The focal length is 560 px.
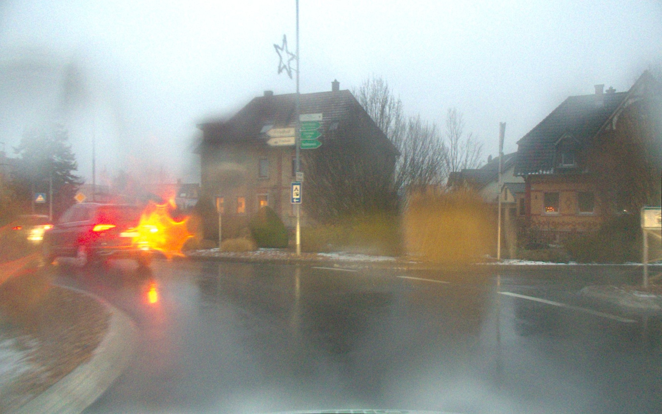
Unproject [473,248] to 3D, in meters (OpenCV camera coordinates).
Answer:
(4.04, 1.27, 16.38)

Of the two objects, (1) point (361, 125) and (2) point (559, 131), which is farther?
(2) point (559, 131)

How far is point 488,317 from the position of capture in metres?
16.2

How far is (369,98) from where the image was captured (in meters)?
25.0

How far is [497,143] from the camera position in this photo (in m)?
16.1

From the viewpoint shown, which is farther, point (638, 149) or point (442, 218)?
point (638, 149)

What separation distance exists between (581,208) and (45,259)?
1676 inches

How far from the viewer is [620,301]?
31.7ft

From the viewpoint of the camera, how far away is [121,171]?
3813 centimetres

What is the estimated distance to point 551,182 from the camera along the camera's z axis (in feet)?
120

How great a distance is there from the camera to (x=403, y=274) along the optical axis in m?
15.2

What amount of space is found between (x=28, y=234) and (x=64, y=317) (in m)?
1.04

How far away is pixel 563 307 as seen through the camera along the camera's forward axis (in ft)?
29.7

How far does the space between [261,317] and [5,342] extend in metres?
3.06

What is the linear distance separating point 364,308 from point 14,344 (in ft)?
16.0

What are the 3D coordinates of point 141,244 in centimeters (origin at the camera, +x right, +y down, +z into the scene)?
(-496, 100, 1417)

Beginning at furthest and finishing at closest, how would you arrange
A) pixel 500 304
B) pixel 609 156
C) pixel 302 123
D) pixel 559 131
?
pixel 559 131
pixel 609 156
pixel 302 123
pixel 500 304

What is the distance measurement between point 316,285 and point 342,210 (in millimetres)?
5239

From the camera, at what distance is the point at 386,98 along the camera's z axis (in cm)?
2470

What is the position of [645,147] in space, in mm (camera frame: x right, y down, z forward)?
(11688, -2028, 21016)

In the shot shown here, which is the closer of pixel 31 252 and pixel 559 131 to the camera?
pixel 31 252

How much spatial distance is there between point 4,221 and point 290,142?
477 inches

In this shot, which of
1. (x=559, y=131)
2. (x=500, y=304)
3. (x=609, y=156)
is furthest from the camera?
(x=559, y=131)
